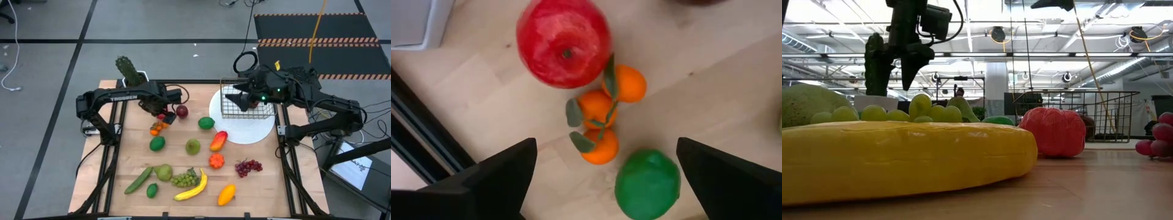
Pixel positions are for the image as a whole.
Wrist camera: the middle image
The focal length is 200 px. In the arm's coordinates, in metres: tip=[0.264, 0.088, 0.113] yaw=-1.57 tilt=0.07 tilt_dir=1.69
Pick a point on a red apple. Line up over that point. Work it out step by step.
Red apple: at (563, 43)
Going straight down, the gripper lands at: (605, 99)
Gap right in the picture ≈ -0.030 m
Gap up in the picture ≈ 0.053 m
Picture right, in the arm's axes = (cos(yaw), sin(yaw)) = (cos(-1.57), sin(-1.57)) = (0.001, -1.000)
Picture up, in the arm's axes = (-sin(yaw), cos(yaw)) = (1.000, 0.001)
Move = gap right · picture right + gap up · picture up = -0.030 · (0.001, -1.000) + 0.053 · (1.000, 0.001) = (0.053, 0.030) m
Goal = tip + move = (0.264, 0.088) + (0.053, 0.030) = (0.317, 0.118) m
Length of the move = √(0.053² + 0.030²) = 0.061 m
Lined up to begin with (within 0.02 m)? 0.061 ≥ 0.02, so no
